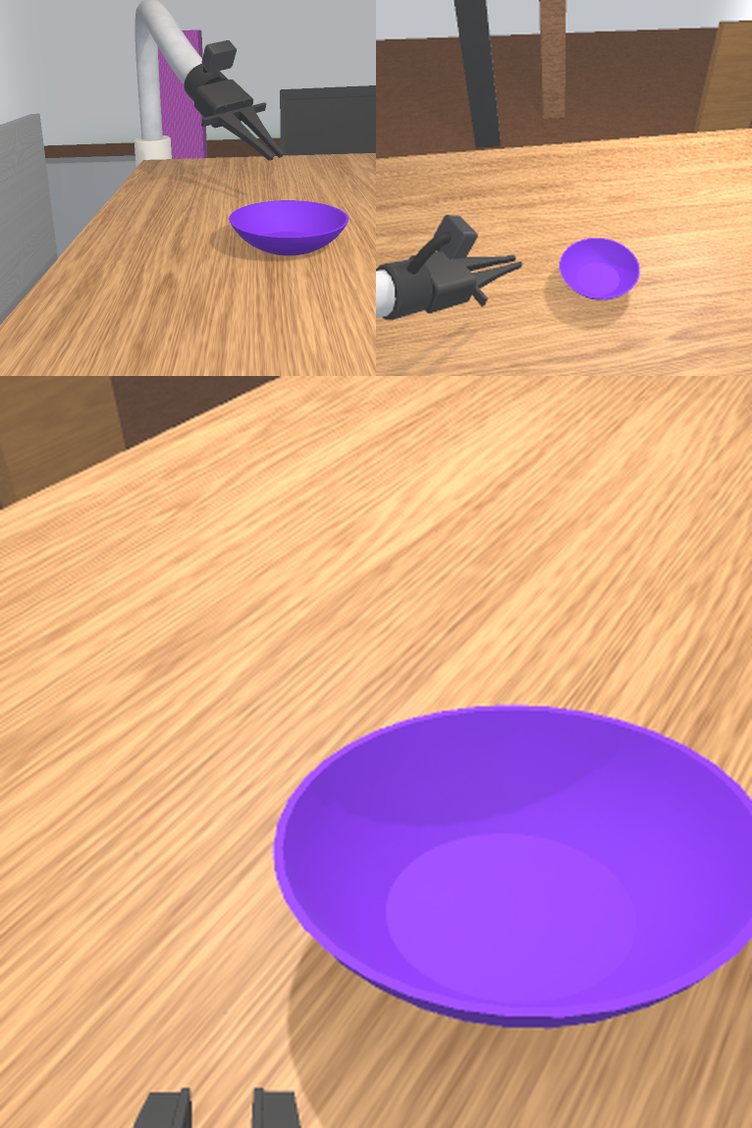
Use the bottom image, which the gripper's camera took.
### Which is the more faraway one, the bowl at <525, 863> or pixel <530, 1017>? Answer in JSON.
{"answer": "bowl at <525, 863>"}

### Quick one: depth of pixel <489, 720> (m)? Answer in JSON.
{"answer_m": 0.339}

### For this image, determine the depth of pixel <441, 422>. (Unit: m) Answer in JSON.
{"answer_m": 0.779}

